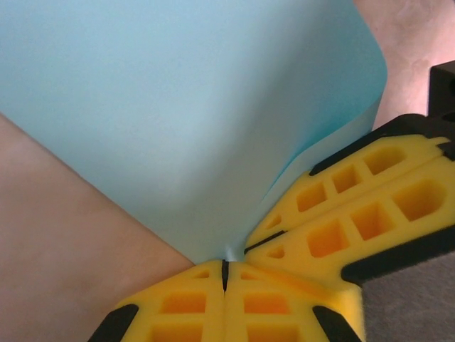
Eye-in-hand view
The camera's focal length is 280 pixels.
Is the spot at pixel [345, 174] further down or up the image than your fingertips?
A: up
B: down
A: up
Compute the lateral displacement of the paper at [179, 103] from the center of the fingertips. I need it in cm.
left 1.2 centimeters
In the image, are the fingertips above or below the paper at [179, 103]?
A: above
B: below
B: below
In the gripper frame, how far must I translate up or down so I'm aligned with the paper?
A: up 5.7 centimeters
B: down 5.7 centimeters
A: up 5.7 centimeters
